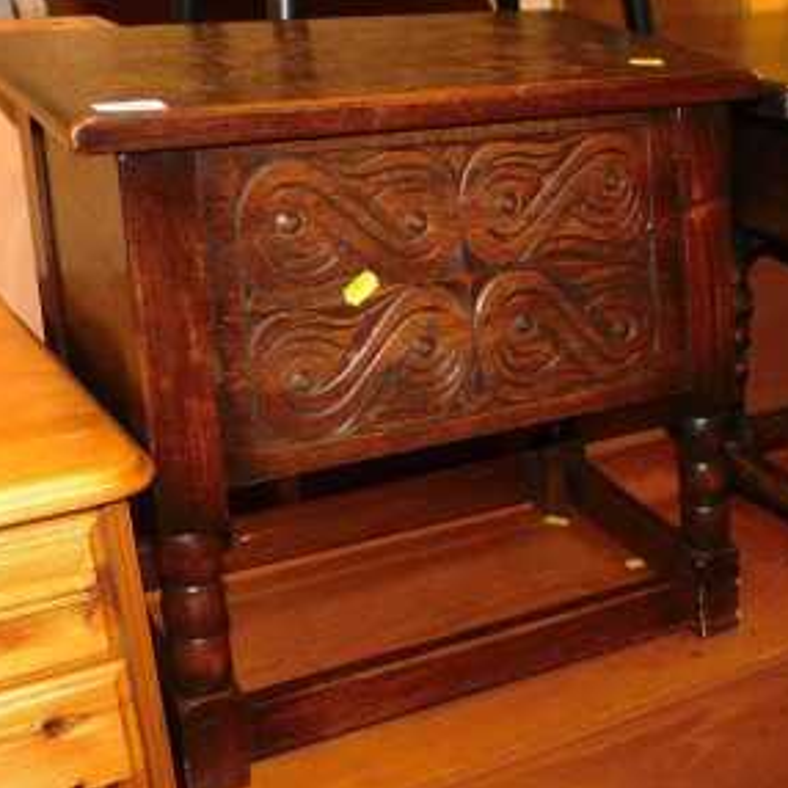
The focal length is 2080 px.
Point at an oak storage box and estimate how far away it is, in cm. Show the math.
Position in the image: (387, 340)
Opposite edges: (265, 26), (513, 676)
Apparent span = sqrt((513 - 265)^2 + (676 - 26)^2) = 696 px
Real span: about 44.5 cm
Depth = focal length * real span / apparent span = 2080 * 44.5 / 696 = 133.0 cm
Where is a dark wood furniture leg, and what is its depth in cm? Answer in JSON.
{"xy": [188, 467], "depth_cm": 126.2}
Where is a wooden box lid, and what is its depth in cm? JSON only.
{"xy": [334, 78], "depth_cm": 127.9}
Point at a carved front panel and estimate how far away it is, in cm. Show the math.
Position in the image: (436, 287)
Opposite edges: (221, 332), (673, 249)
Apparent span = sqrt((673 - 221)^2 + (332 - 249)^2) = 460 px
Real span: about 29.0 cm
Depth = focal length * real span / apparent span = 2080 * 29.0 / 460 = 131.1 cm
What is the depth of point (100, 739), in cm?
126.2
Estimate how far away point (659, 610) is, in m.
1.567
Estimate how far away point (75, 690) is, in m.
1.241
